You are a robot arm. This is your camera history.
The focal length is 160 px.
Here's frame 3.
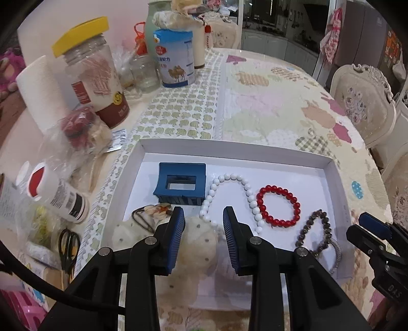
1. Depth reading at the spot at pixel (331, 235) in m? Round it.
0.16
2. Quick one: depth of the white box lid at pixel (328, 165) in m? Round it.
0.22
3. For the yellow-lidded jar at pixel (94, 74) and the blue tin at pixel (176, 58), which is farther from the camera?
blue tin
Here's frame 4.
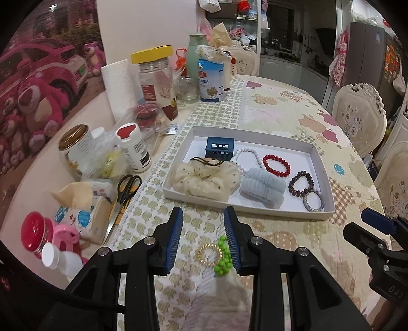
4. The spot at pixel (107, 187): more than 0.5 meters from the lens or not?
Nope
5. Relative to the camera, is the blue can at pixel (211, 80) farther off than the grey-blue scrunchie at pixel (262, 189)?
Yep
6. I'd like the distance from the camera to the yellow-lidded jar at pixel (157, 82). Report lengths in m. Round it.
0.39
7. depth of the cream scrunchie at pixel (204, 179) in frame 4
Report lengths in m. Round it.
0.28
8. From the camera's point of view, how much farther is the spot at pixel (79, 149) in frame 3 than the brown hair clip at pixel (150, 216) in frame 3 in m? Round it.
0.05
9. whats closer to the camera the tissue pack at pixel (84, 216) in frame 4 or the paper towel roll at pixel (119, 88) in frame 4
tissue pack
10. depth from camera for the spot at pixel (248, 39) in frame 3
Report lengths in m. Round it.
2.07
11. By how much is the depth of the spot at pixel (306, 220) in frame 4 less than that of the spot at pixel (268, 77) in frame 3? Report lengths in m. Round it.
0.19
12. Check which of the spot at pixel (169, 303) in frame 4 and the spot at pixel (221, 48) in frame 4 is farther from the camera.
spot at pixel (221, 48) in frame 4
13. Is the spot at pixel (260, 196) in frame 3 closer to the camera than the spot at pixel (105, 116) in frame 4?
Yep
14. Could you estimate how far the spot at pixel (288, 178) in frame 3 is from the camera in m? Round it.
0.22
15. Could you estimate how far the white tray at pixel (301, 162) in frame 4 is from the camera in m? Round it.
0.34
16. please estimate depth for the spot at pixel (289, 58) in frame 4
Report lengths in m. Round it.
2.42
